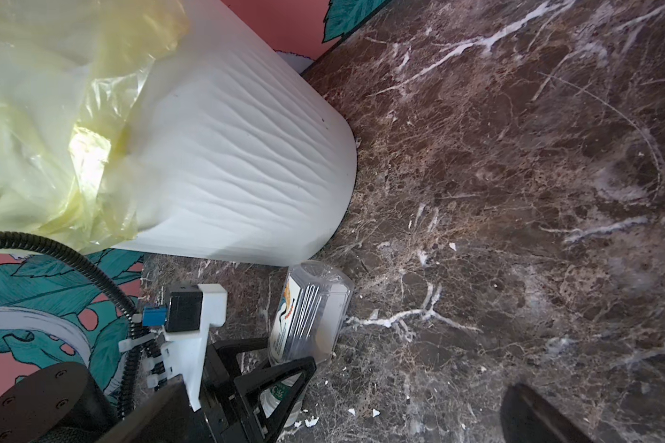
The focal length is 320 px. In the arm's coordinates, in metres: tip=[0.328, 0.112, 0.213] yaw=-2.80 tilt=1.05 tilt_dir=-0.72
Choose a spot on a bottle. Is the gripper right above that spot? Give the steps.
Bottle: pixel (310, 313)
Going straight down, the gripper lands at: (512, 375)
Gap right in the image ≈ -0.155 m
Gap up in the image ≈ 0.051 m
Image right, in the arm's axes = (cos(yaw), sin(yaw)) = (cos(-2.80), sin(-2.80)) = (-0.942, -0.335)
Image up, in the arm's axes = (-sin(yaw), cos(yaw)) = (0.335, -0.942)
Move = gap right × image right + gap up × image up = -0.155 × (-0.942, -0.335) + 0.051 × (0.335, -0.942) = (0.163, 0.004) m
Goal = tip + move = (0.328, 0.112) + (0.163, 0.004) = (0.491, 0.116) m
Distance to move = √(0.163² + 0.004²) = 0.163 m
Lined up (within 0.02 m)? 0.163 ≥ 0.02, so no
